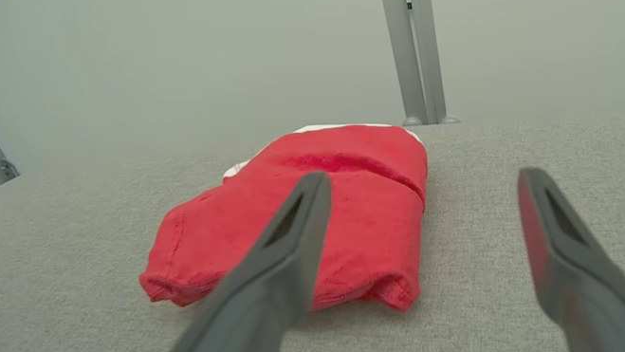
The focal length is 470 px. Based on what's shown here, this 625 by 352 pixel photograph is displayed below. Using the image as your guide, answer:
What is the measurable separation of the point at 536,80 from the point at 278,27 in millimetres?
446

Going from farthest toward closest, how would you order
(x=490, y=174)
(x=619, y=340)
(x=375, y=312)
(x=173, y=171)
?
(x=173, y=171), (x=490, y=174), (x=375, y=312), (x=619, y=340)

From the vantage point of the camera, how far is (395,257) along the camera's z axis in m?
0.253

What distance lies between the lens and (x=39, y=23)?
1.011m

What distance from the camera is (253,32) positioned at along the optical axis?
85.1 centimetres

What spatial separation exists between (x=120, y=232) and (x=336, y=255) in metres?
0.247

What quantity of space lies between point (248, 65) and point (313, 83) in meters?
0.127

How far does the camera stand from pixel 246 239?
296 millimetres

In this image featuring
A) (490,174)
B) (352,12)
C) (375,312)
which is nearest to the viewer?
(375,312)

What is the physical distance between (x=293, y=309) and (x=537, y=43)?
708mm

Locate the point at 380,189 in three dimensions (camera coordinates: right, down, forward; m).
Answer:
(0.044, 0.009, 0.297)

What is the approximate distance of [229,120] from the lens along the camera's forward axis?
38.32 inches

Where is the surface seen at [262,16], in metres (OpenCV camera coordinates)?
(-0.085, -0.276, 0.829)

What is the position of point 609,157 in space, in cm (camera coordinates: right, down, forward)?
(23.1, -1.4, 33.2)

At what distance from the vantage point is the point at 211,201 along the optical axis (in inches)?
13.02

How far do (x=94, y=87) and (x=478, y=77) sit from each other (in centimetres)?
78.1

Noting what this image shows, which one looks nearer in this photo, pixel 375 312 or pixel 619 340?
pixel 619 340

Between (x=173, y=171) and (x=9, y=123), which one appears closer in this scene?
(x=173, y=171)

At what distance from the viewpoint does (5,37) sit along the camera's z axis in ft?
3.488

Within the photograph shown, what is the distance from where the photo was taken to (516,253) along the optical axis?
273mm

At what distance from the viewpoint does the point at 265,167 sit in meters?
0.344

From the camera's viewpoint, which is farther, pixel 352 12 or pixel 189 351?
pixel 352 12

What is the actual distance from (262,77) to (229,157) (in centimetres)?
39.0
